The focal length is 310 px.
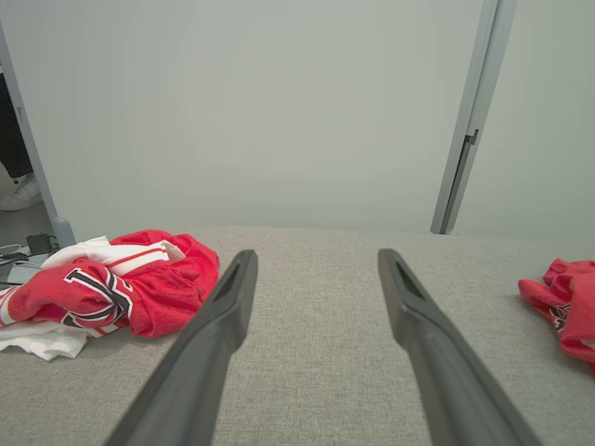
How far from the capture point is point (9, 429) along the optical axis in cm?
20.8

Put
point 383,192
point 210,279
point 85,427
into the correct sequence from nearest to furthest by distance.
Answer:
point 85,427
point 210,279
point 383,192

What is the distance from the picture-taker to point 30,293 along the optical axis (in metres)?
0.245

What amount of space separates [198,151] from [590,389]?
0.729 m

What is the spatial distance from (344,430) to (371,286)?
157 mm

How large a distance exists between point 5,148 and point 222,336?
5.368ft

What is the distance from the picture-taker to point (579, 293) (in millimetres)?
230

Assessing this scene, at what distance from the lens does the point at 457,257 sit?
0.395m

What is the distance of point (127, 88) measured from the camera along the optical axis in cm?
64.8

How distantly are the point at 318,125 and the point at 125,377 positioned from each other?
22.42 inches

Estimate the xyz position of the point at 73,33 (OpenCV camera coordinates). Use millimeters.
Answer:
(-437, -369, 601)

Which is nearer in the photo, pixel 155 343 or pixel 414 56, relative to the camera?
pixel 155 343

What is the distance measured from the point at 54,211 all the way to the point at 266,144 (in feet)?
1.802

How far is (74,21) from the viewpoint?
0.591 m

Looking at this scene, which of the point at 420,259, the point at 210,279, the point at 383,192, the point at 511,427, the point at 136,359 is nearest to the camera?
the point at 511,427

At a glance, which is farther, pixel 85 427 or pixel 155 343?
pixel 155 343

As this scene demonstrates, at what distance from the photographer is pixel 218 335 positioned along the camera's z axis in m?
0.074

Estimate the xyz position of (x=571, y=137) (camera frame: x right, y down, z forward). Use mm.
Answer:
(643, -200, 648)

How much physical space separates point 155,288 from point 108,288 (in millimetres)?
33

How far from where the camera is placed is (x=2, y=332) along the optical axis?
27.3 centimetres

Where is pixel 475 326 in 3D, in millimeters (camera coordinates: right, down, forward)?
(168, 99, 278)

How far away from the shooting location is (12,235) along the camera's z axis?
1.160m
